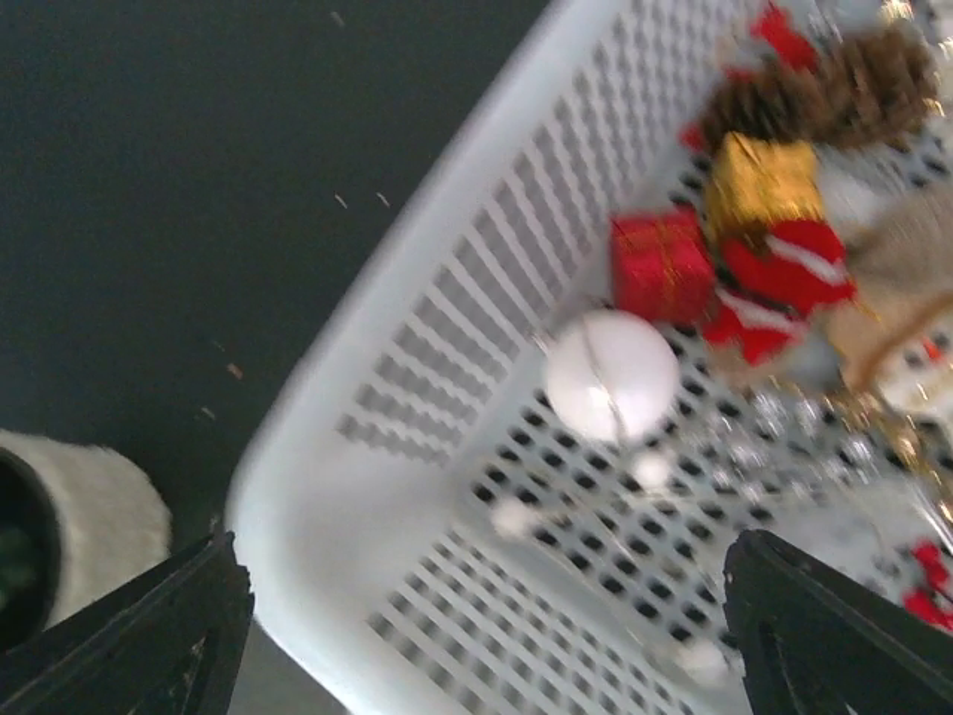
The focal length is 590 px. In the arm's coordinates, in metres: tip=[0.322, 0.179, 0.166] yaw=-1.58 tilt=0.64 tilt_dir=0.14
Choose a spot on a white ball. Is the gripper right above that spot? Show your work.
White ball: at (636, 365)
Going straight down, the gripper lands at: (524, 503)
Error right in the image ≈ 0.041 m
Error up in the image ≈ 0.048 m
Image right, in the arm's axes = (cos(yaw), sin(yaw)) = (cos(-1.58), sin(-1.58)) = (-0.009, -1.000)
Image up, in the arm's axes = (-sin(yaw), cos(yaw)) = (1.000, -0.009)
Move = error right × image right + error up × image up = 0.041 × (-0.009, -1.000) + 0.048 × (1.000, -0.009) = (0.048, -0.041) m
New position = tip + move = (0.322, 0.179) + (0.048, -0.041) = (0.370, 0.138) m
Distance to move = √(0.048² + (-0.041)²) = 0.063 m
Lined up (within 0.02 m)? 0.063 ≥ 0.02, so no
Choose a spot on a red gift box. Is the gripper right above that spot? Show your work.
Red gift box: at (663, 274)
Going straight down, the gripper lands at: (524, 503)
Error right in the image ≈ 0.052 m
Error up in the image ≈ 0.082 m
Image right, in the arm's axes = (cos(yaw), sin(yaw)) = (cos(-1.58), sin(-1.58)) = (-0.009, -1.000)
Image up, in the arm's axes = (-sin(yaw), cos(yaw)) = (1.000, -0.009)
Move = error right × image right + error up × image up = 0.052 × (-0.009, -1.000) + 0.082 × (1.000, -0.009) = (0.082, -0.053) m
New position = tip + move = (0.322, 0.179) + (0.082, -0.053) = (0.404, 0.126) m
Distance to move = √(0.082² + (-0.053)²) = 0.098 m
Lined up (within 0.02 m)? 0.098 ≥ 0.02, so no
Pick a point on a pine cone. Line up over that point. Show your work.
Pine cone: at (865, 96)
Going straight down, the gripper lands at: (524, 503)
Error right in the image ≈ 0.131 m
Error up in the image ≈ 0.150 m
Image right, in the arm's axes = (cos(yaw), sin(yaw)) = (cos(-1.58), sin(-1.58)) = (-0.009, -1.000)
Image up, in the arm's axes = (-sin(yaw), cos(yaw)) = (1.000, -0.009)
Move = error right × image right + error up × image up = 0.131 × (-0.009, -1.000) + 0.150 × (1.000, -0.009) = (0.149, -0.132) m
New position = tip + move = (0.322, 0.179) + (0.149, -0.132) = (0.471, 0.047) m
Distance to move = √(0.149² + (-0.132)²) = 0.199 m
Lined up before moving (within 0.02 m)? 0.199 ≥ 0.02, so no
